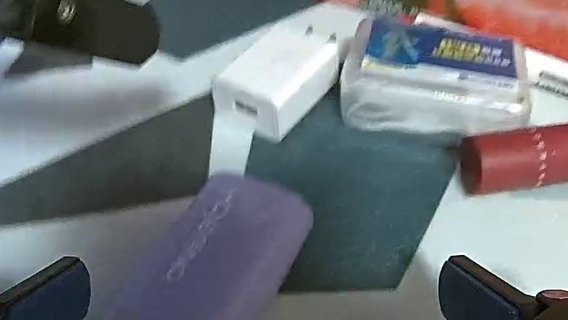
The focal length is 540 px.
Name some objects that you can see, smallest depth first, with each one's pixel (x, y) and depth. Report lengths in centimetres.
clear plastic case: [396, 75]; 20.9 cm
small white box: [279, 79]; 21.6 cm

